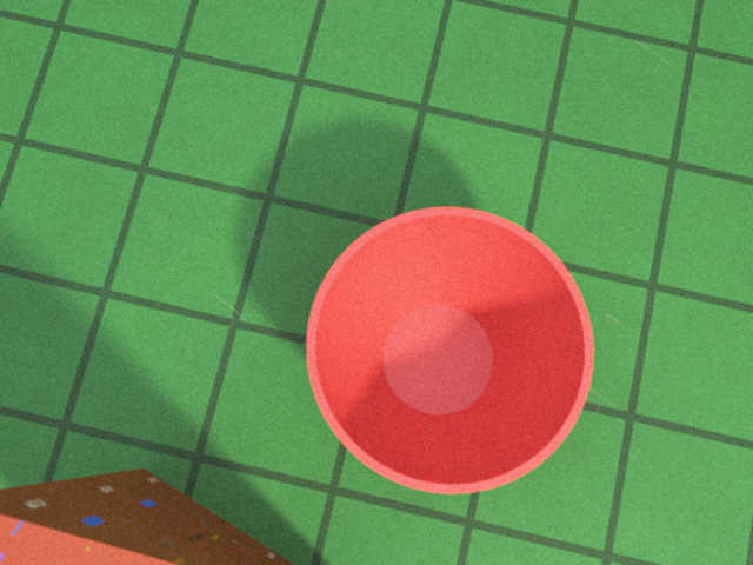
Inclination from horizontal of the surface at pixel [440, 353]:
0°
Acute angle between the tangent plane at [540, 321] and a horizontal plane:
62°
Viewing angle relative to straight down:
11°
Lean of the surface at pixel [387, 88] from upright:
90°
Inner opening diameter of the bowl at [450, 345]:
9.7 cm
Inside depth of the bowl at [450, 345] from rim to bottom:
5.0 cm
